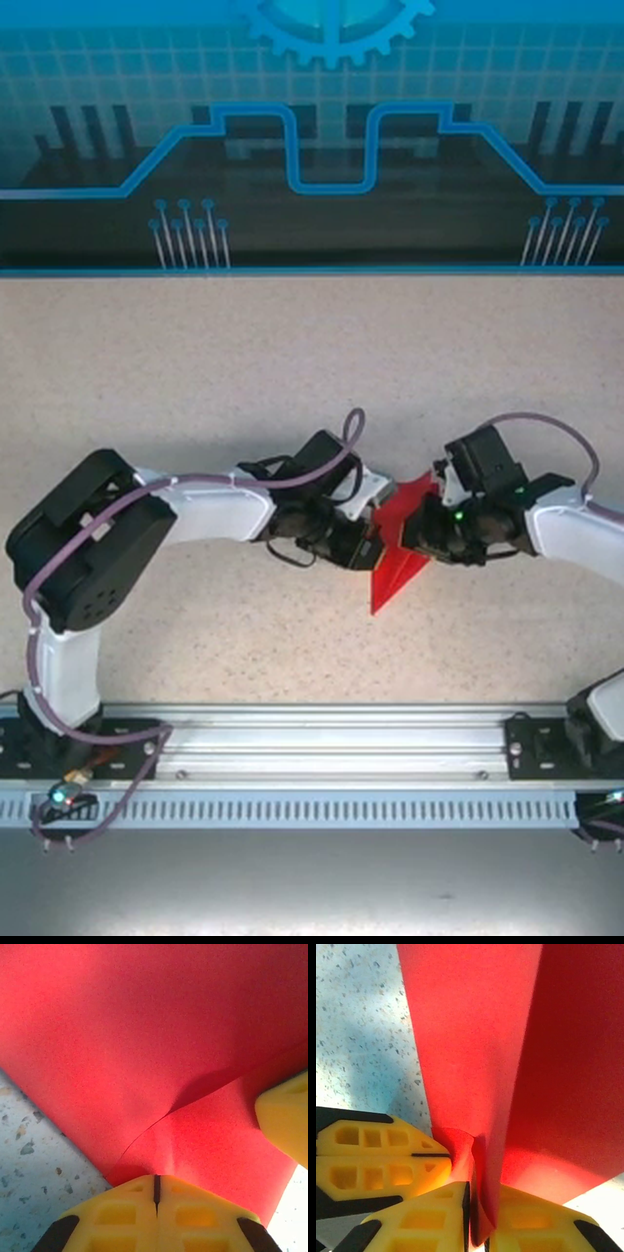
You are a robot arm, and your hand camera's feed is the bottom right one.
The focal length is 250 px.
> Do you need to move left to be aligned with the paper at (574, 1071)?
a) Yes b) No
b
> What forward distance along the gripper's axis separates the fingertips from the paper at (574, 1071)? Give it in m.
0.016 meters
